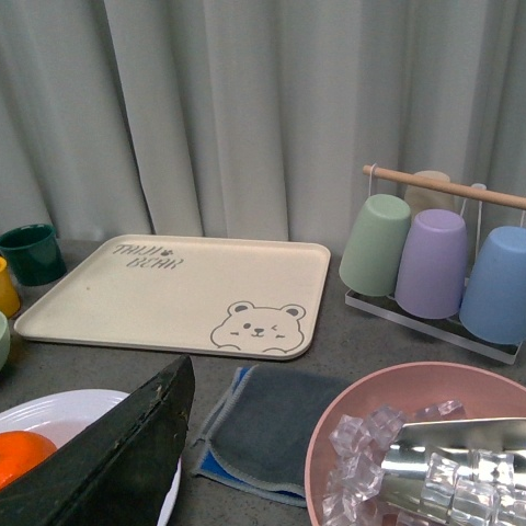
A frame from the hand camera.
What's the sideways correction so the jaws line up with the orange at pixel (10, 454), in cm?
left by 25.3
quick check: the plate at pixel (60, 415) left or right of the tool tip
left
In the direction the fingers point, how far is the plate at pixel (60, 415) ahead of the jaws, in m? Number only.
0.209
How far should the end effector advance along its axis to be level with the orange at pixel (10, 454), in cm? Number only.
14.0
